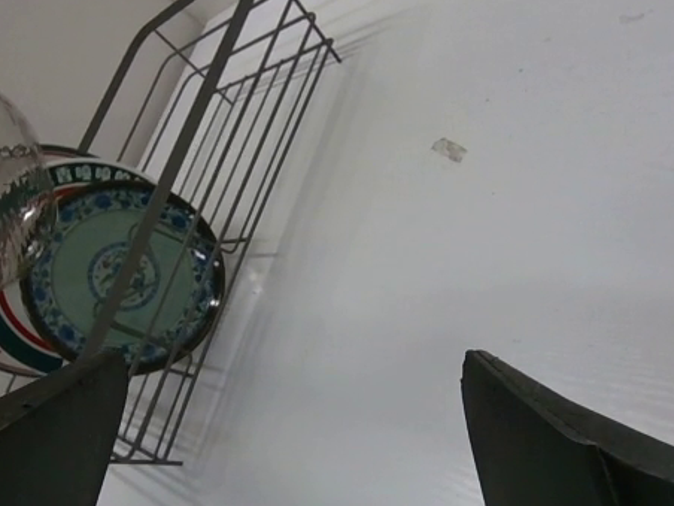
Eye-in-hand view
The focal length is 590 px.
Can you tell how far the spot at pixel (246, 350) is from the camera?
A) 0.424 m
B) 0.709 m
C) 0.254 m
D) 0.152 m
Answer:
A) 0.424 m
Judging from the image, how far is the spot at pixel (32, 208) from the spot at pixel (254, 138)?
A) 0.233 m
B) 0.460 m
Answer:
A) 0.233 m
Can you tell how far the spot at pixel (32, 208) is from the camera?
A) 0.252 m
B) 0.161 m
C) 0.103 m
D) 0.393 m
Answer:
D) 0.393 m
